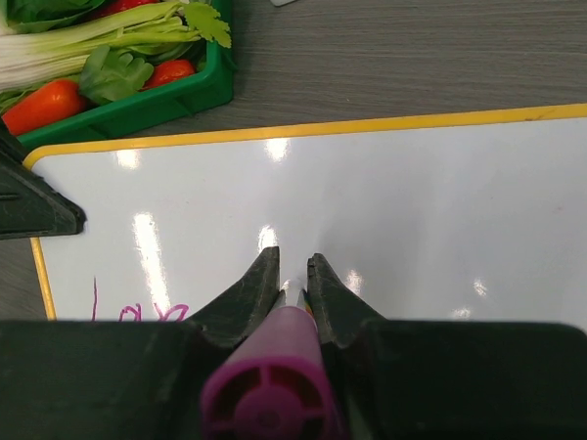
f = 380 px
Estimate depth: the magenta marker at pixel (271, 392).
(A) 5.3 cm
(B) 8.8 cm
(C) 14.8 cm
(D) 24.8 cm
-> A
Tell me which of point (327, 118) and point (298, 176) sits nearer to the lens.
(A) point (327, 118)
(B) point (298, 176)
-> B
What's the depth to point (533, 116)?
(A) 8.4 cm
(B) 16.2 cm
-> B
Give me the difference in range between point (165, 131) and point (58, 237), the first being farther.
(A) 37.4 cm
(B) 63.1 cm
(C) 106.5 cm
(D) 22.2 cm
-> D
